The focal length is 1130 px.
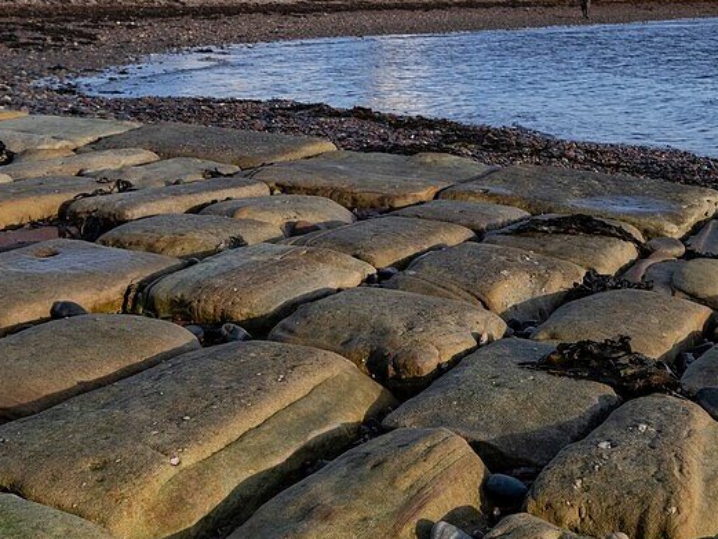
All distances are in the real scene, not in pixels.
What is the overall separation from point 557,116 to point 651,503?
11224 millimetres

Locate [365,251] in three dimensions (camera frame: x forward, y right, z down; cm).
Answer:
(432, 3, -7)

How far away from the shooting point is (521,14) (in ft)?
134

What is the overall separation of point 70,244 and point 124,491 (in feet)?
7.05

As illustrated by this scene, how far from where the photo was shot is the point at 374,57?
2177 cm

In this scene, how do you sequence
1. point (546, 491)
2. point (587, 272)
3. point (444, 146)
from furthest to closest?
point (444, 146), point (587, 272), point (546, 491)

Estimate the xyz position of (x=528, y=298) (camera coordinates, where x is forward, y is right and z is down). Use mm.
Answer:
(3962, 591, 99)

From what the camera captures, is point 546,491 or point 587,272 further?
point 587,272

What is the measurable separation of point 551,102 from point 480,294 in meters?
11.4

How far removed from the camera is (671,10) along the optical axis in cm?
5105

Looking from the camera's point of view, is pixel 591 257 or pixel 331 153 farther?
pixel 331 153

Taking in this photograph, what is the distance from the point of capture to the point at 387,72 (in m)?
18.6

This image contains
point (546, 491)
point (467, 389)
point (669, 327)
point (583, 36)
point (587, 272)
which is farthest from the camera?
point (583, 36)

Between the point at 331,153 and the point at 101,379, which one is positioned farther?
the point at 331,153

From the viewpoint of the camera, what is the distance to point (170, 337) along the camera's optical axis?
3.33 metres

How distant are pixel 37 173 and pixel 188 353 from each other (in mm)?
3170

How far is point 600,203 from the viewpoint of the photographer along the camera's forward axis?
5.42m

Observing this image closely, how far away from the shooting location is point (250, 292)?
3717 mm

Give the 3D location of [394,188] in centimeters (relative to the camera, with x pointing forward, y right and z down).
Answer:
(561, 18, -40)

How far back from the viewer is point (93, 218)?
4992 mm

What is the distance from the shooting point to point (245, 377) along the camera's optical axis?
2954 millimetres

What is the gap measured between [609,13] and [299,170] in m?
42.4

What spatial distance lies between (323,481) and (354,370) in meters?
0.69
